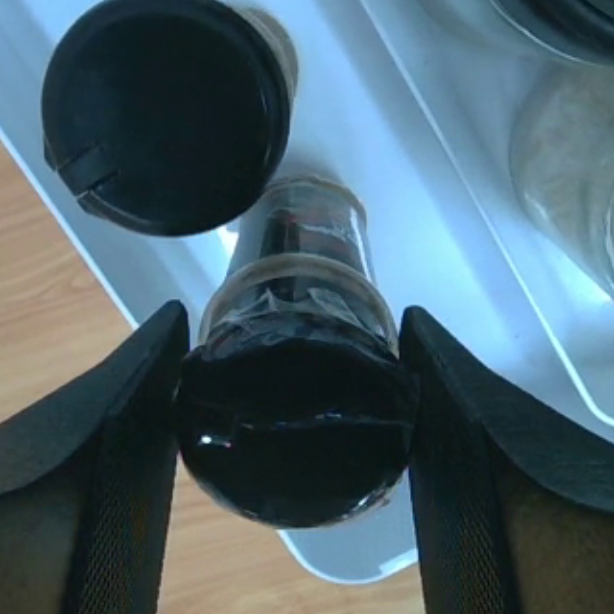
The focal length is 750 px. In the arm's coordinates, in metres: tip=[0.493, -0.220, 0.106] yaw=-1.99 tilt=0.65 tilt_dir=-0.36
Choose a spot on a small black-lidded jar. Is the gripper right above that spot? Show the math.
Small black-lidded jar: at (294, 426)
Where the gripper would land: (294, 323)
Gap right in the image ≈ 0.002 m
Gap up in the image ≈ -0.004 m
Image right, in the arm's axes = (cos(yaw), sin(yaw)) = (cos(-1.99), sin(-1.99)) = (-0.407, -0.913)
Image up, in the arm's axes = (-sin(yaw), cos(yaw)) = (0.913, -0.407)
Move = gap right × image right + gap up × image up = 0.002 × (-0.407, -0.913) + (-0.004) × (0.913, -0.407) = (-0.004, 0.000) m
Goal = tip + move = (0.493, -0.220) + (-0.004, 0.000) = (0.489, -0.220) m
Distance to move = √((-0.004)² + 0.000²) = 0.004 m
Lined up (within 0.02 m)? 0.004 < 0.02, so yes
